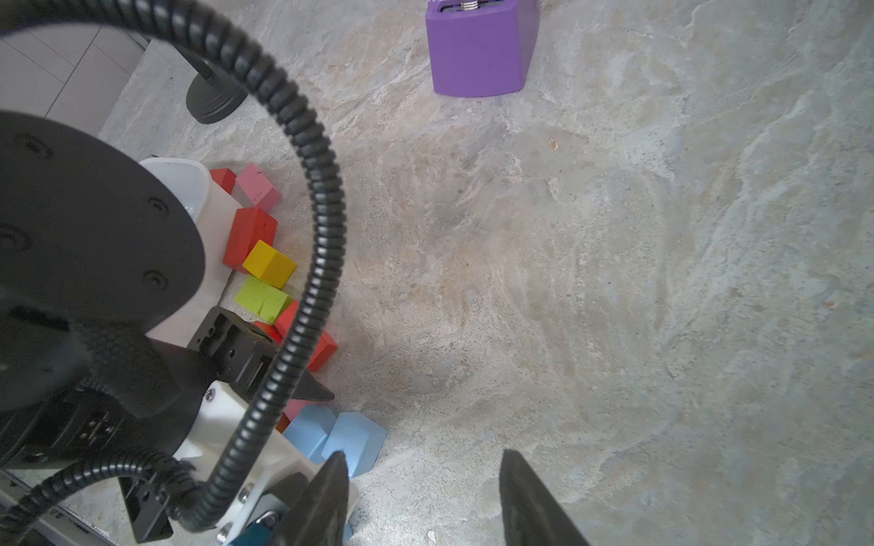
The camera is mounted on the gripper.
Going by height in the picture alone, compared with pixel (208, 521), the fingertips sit higher.
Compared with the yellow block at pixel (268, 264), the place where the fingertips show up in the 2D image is lower.
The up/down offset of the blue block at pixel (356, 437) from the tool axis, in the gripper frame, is 99 mm down.
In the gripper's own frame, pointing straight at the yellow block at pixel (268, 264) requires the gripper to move down.
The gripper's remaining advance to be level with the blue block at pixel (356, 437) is 90 mm.
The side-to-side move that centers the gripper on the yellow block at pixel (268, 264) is 152 mm left.
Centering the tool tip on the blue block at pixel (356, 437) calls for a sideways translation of 49 mm left.
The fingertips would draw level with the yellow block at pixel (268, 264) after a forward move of 211 mm.
